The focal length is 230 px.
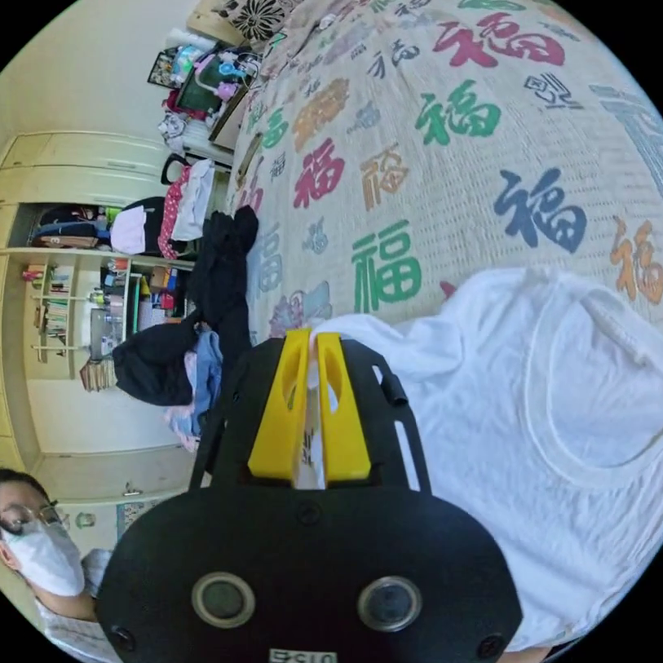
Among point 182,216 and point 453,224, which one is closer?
point 453,224

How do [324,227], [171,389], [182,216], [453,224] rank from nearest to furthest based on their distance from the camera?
1. [453,224]
2. [324,227]
3. [171,389]
4. [182,216]

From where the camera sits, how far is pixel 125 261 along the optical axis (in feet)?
4.88

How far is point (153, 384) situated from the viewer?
421mm

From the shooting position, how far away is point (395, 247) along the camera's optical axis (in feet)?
0.76

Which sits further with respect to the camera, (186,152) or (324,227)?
(186,152)

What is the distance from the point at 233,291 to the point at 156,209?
1463 millimetres

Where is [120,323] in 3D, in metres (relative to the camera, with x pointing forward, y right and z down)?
(1.542, -1.918, -0.090)

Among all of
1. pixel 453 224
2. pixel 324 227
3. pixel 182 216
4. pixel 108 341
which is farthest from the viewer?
pixel 108 341

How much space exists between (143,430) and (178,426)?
2308mm

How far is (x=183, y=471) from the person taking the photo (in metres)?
1.84

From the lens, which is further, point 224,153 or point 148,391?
point 224,153

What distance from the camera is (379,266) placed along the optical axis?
0.800 feet

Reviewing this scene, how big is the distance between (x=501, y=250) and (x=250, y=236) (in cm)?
47.5

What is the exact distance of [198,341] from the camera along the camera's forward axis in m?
0.47

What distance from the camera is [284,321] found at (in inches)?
15.02

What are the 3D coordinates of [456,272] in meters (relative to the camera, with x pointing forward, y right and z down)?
(0.182, 0.109, -0.051)

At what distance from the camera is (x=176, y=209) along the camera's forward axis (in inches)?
45.21

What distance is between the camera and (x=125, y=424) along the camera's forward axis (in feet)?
5.56

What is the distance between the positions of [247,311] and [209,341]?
0.11m

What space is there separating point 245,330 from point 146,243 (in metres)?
1.39

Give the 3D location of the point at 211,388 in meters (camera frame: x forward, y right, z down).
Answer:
(0.465, -0.270, 0.129)

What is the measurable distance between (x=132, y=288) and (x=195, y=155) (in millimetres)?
1330
